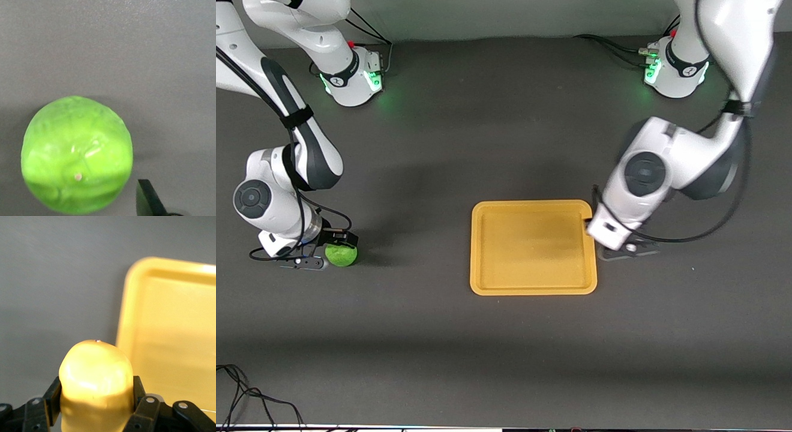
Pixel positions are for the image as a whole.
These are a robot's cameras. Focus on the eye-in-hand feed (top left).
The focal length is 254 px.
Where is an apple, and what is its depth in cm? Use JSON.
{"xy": [77, 152], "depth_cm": 13.2}
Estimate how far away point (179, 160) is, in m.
0.22
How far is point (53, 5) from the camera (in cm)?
19.1
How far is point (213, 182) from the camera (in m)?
0.22
